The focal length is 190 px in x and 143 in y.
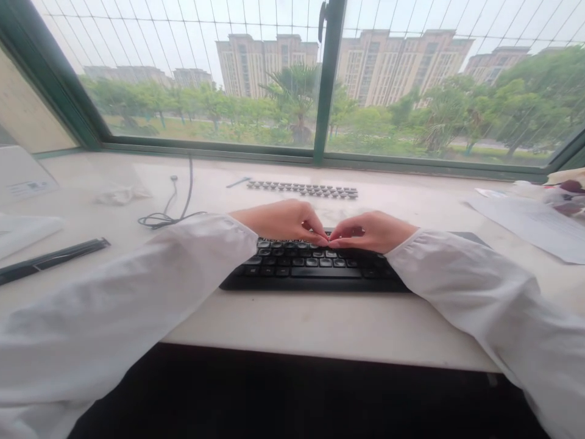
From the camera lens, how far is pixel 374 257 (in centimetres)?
26.5

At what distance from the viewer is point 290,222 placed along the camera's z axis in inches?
9.49

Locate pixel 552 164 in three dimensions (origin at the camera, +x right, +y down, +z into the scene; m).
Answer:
(1.013, -0.282, 0.619)

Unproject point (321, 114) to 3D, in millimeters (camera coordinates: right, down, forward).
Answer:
(97, -453, 606)

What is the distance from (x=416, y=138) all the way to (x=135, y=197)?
6.012 metres

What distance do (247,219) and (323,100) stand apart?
62.6cm

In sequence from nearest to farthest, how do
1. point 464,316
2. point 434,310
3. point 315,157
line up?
point 464,316, point 434,310, point 315,157

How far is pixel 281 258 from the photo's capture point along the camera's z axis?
0.879ft

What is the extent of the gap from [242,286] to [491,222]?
21.38 inches

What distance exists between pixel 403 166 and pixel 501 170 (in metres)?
0.400

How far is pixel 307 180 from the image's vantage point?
607mm

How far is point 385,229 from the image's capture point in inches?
9.08

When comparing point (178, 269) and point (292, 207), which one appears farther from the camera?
point (292, 207)

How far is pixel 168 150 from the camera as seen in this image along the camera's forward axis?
827 mm

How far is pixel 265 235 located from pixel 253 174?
0.474 m

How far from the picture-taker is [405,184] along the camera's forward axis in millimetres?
601

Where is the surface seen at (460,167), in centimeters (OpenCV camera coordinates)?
(70.3, -28.5, 71.0)

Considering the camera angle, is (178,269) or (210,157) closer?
(178,269)

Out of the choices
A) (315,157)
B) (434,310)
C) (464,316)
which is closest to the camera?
(464,316)

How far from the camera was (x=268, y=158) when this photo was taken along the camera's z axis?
0.776m

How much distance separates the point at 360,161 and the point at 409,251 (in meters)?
0.666

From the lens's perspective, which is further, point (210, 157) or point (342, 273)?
point (210, 157)

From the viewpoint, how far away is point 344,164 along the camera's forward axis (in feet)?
2.486
